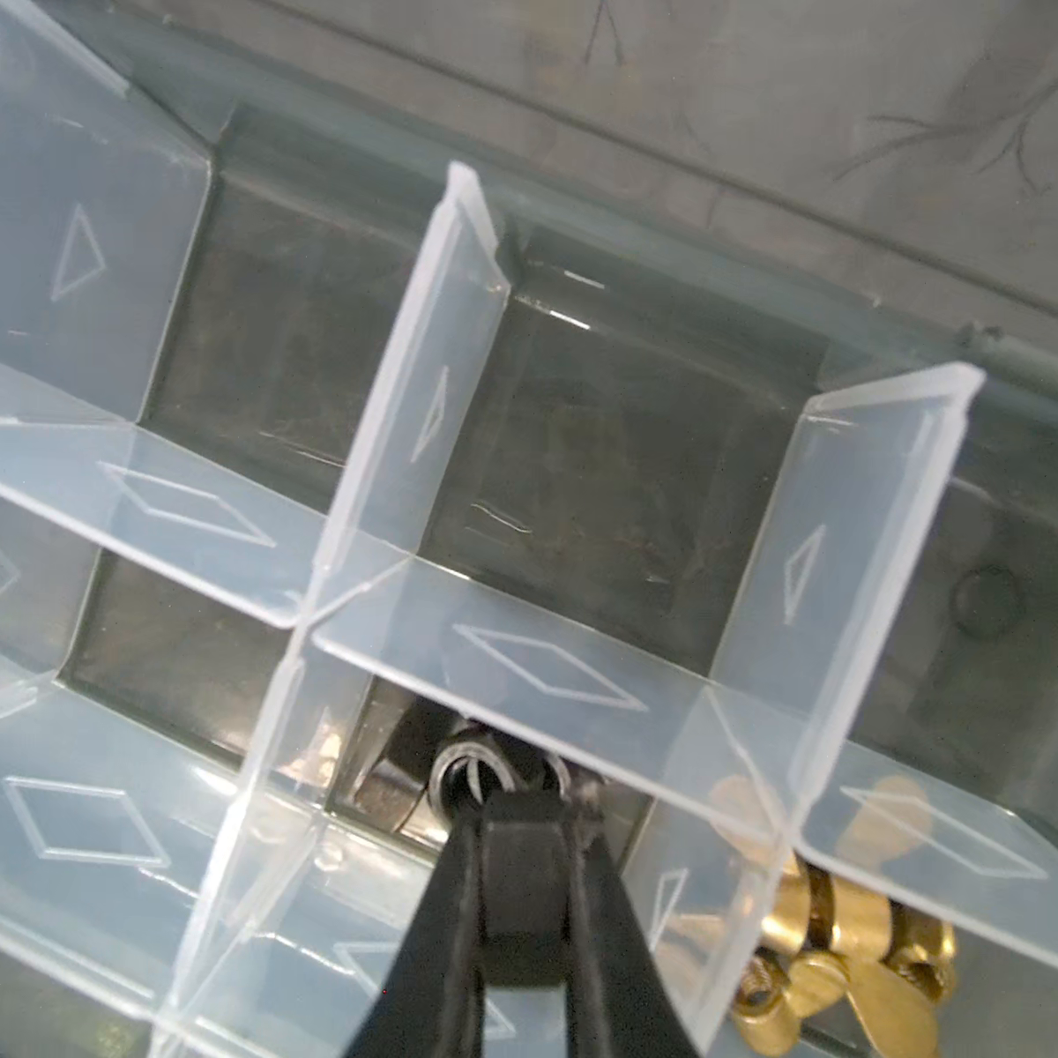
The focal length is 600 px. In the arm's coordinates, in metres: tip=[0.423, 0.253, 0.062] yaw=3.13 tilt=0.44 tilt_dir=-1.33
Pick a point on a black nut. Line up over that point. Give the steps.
Black nut: at (525, 903)
Going straight down, the gripper lands at: (516, 852)
Gap right in the picture ≈ 0.003 m
Gap up in the picture ≈ 0.003 m
Picture right, in the arm's axes = (cos(yaw), sin(yaw)) = (cos(3.13), sin(3.13)) = (-1.000, 0.012)
Picture up, in the arm's axes = (-sin(yaw), cos(yaw)) = (-0.012, -1.000)
Move = gap right · picture right + gap up · picture up = 0.003 · (-1.000, 0.012) + 0.003 · (-0.012, -1.000) = (-0.003, -0.003) m
New position = tip + move = (0.423, 0.253) + (-0.003, -0.003) = (0.420, 0.250) m
Length of the move = √((-0.003)² + (-0.003)²) = 0.004 m
Lined up already (within 0.02 m)? 0.004 < 0.02, so yes
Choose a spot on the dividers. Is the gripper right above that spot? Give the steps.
Dividers: at (533, 680)
Going straight down, the gripper lands at: (516, 852)
Gap right in the picture ≈ 0.003 m
Gap up in the picture ≈ 0.025 m
Picture right, in the arm's axes = (cos(yaw), sin(yaw)) = (cos(3.13), sin(3.13)) = (-1.000, 0.012)
Picture up, in the arm's axes = (-sin(yaw), cos(yaw)) = (-0.012, -1.000)
Move = gap right · picture right + gap up · picture up = 0.003 · (-1.000, 0.012) + 0.025 · (-0.012, -1.000) = (-0.003, -0.025) m
New position = tip + move = (0.423, 0.253) + (-0.003, -0.025) = (0.420, 0.228) m
Length of the move = √((-0.003)² + (-0.025)²) = 0.025 m
Lined up (within 0.02 m)? 0.025 ≥ 0.02, so no
